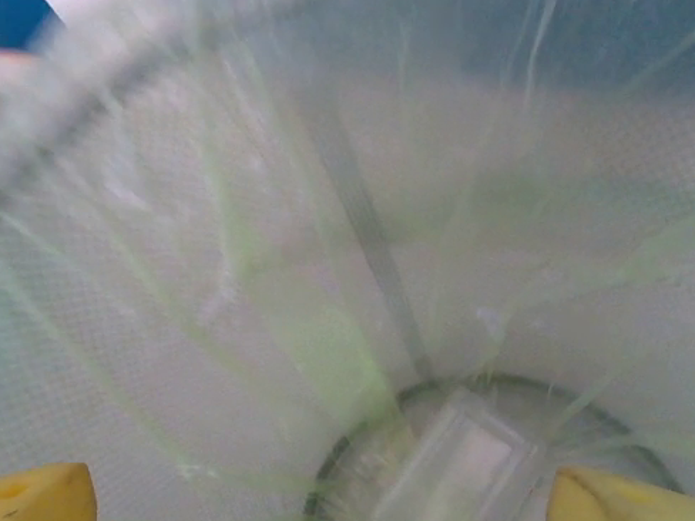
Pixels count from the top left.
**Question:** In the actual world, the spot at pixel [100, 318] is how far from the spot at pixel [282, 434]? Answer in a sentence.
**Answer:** The spot at pixel [100, 318] and the spot at pixel [282, 434] sit about 14.1 cm from each other.

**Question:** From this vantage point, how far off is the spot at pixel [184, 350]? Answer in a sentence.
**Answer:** The spot at pixel [184, 350] is at a depth of 19.4 cm.

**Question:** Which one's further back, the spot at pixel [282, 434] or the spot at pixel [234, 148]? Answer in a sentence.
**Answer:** Between the spot at pixel [234, 148] and the spot at pixel [282, 434], the one that lies farther from the camera is the spot at pixel [282, 434].

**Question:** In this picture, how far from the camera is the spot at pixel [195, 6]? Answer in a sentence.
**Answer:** The image puts the spot at pixel [195, 6] at a depth of 13.2 cm.

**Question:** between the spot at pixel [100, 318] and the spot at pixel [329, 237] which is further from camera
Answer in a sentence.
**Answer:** Depth comparison of the spot at pixel [100, 318] and the spot at pixel [329, 237]: the farther is the spot at pixel [329, 237].

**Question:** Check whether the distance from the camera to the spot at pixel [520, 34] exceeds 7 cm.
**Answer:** Yes.

